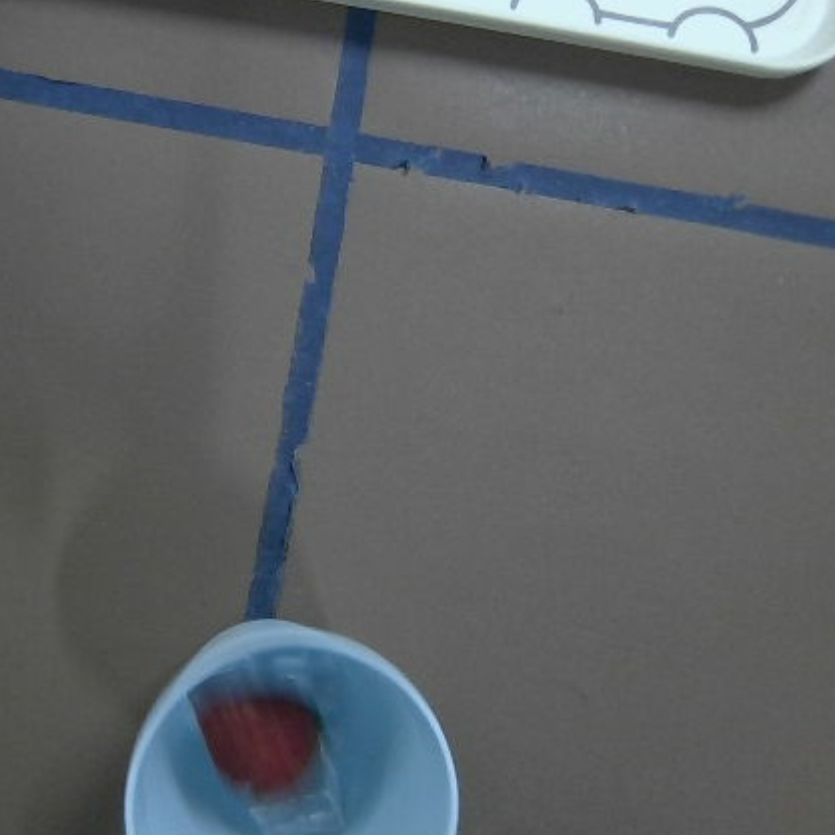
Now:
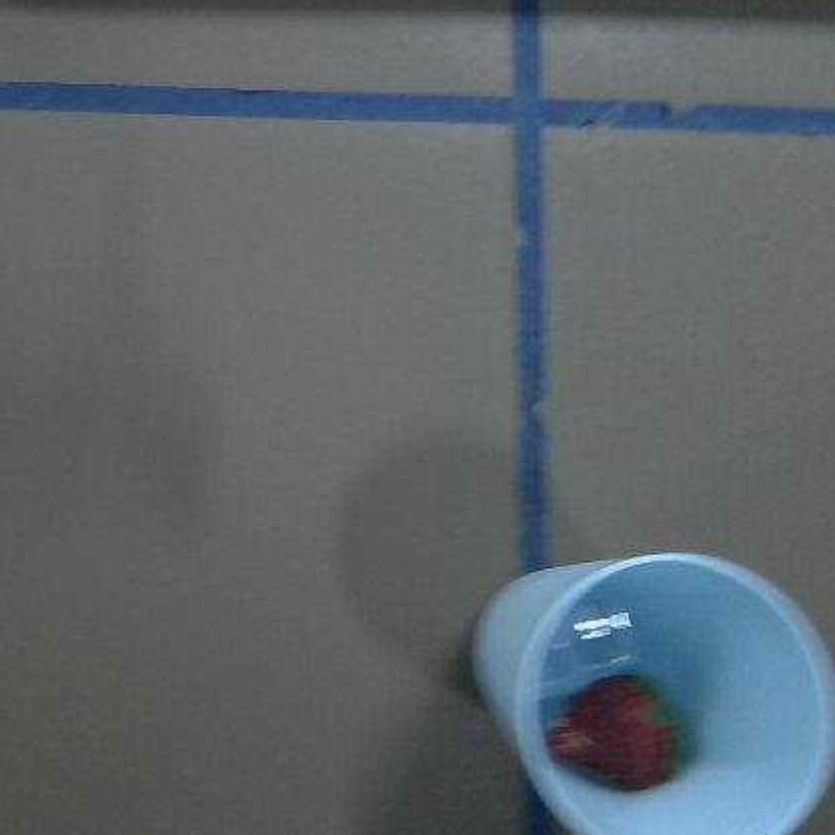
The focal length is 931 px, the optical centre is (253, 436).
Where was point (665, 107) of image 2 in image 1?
[485, 160]
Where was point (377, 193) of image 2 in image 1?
[170, 203]
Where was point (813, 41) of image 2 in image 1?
[652, 117]
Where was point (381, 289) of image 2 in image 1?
[157, 303]
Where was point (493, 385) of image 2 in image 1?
[256, 421]
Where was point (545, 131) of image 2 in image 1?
[357, 167]
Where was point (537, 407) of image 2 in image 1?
[297, 451]
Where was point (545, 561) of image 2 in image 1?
[273, 609]
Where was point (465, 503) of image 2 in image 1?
[206, 539]
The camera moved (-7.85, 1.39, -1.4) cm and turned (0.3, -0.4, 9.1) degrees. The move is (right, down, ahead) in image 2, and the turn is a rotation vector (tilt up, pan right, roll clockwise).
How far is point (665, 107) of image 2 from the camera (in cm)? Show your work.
In image 1: (485, 160)
Lens distortion: small
With the camera's turn undone = (485, 160) rotated by (-0.3, 0.4, -9.1) degrees = (445, 131)
Disparity in x = 445 - 665 = -220 px
Pixels from centre = 445 - 253 = 192 px
Depth = (focal length * move right - pixels from centre * move ahead) / disparity = (931 * (-7.85) - 192 * (-1.4)) / (-220) = (-7308.35 - (-268.8)) / (-220) = -7039.55 / (-220) = 32.0 cm
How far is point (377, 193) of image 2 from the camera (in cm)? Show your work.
In image 1: (170, 203)
Lens distortion: small
With the camera's turn undone = (170, 203) rotated by (-0.3, 0.4, -9.1) degrees = (141, 224)
Disparity in x = 141 - 377 = -236 px
Pixels from centre = 141 - 253 = -112 px
Depth = (focal length * move right - pixels from centre * move ahead) / disparity = (931 * (-7.85) - (-112) * (-1.4)) / (-236) = (-7308.35 - 156.8) / (-236) = -7465.15 / (-236) = 31.6 cm
